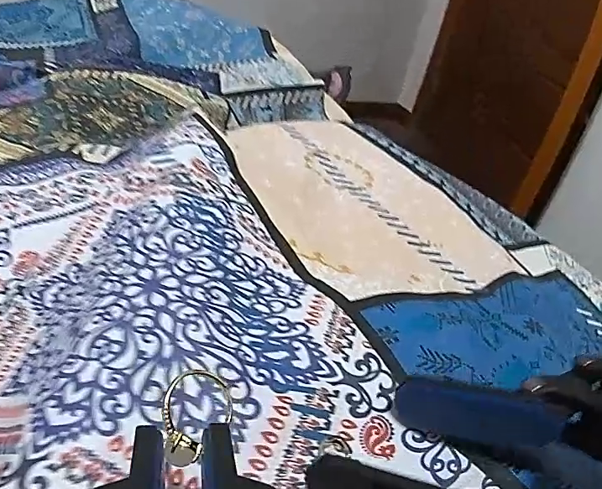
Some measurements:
- patterned bedspread in frame: yep
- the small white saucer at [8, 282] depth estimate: not in the image
- 3D distance between the point at [352, 141] and the point at [115, 458]: 35 cm
- the point at [379, 91] minus the point at [231, 464] depth: 217 cm
